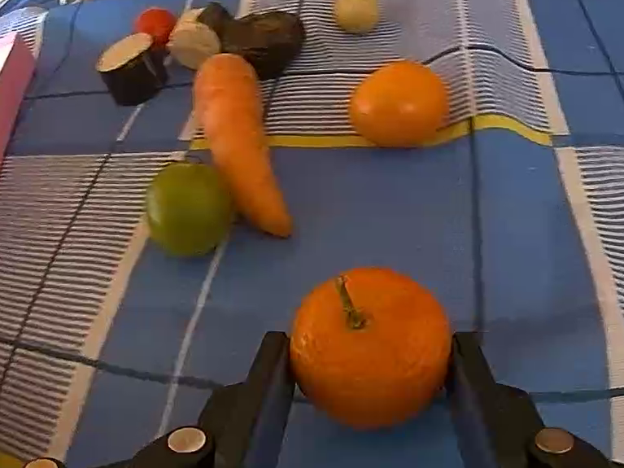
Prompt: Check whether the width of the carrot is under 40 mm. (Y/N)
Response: Y

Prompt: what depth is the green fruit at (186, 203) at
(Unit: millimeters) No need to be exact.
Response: 161 mm

